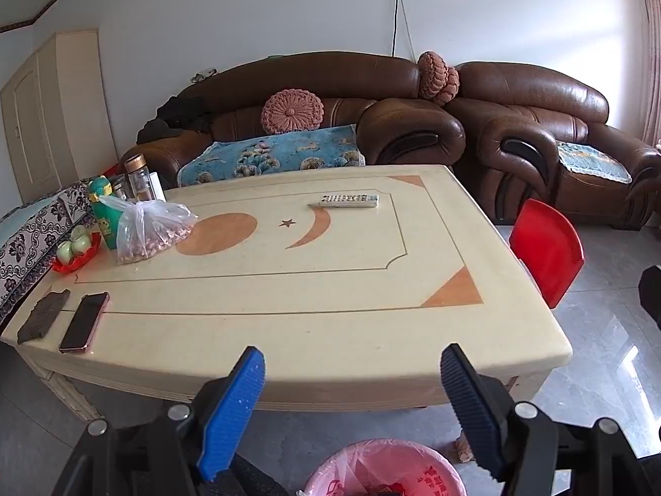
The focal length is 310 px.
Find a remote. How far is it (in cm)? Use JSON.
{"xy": [347, 200], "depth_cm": 73.1}
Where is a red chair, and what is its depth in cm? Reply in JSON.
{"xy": [549, 252], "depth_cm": 63.6}
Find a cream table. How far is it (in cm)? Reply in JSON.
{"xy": [304, 382], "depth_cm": 36.7}
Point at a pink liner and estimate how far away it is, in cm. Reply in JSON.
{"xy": [438, 495], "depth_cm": 45.0}
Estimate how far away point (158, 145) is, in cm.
134.5
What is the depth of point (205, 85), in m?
1.65
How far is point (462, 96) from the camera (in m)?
1.71
